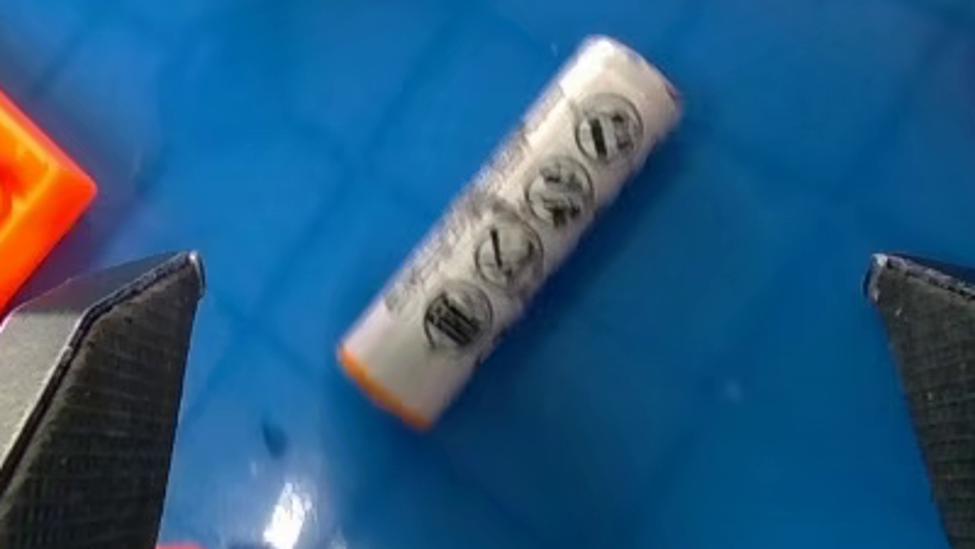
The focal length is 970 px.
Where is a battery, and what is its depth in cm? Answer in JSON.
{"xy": [469, 281], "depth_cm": 10.8}
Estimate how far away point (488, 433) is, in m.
0.11
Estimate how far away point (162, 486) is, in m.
0.09
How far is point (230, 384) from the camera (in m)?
0.12
